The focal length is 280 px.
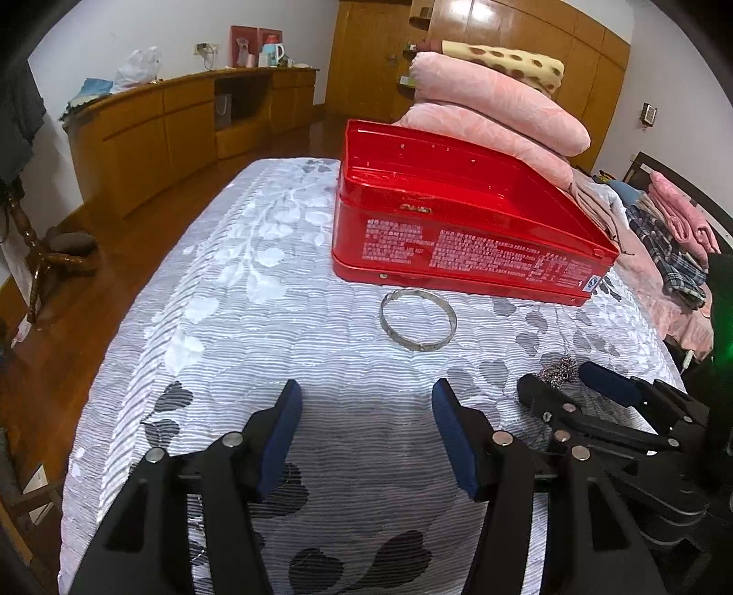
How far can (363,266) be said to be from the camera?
0.174m

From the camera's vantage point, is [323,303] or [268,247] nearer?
[323,303]

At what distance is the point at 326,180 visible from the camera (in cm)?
29.0

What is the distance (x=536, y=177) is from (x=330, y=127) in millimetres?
2747

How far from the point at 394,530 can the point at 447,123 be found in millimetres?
958

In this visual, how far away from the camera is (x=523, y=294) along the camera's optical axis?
0.198 meters

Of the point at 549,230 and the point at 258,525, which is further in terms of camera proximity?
the point at 549,230

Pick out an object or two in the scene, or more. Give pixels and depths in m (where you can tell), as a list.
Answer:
- wooden floor [69,293]
- silver bangle [418,320]
- wooden cabinet [183,124]: 0.986 m
- necklace [561,369]
- open red tin box [462,229]: 0.154 m

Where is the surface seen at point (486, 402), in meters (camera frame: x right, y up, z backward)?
(0.065, -0.049, -0.138)

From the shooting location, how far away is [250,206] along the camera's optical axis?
23.1 cm

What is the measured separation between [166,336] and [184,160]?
5.174ft

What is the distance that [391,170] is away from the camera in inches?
13.09

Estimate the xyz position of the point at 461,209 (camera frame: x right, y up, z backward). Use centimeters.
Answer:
(5.3, 5.7, -14.4)

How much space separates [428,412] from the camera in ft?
0.427

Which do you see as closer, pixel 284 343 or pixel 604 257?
pixel 284 343

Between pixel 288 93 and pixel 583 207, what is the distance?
7.225 ft

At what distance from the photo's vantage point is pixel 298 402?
0.372 feet

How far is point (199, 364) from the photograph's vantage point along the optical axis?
0.410ft
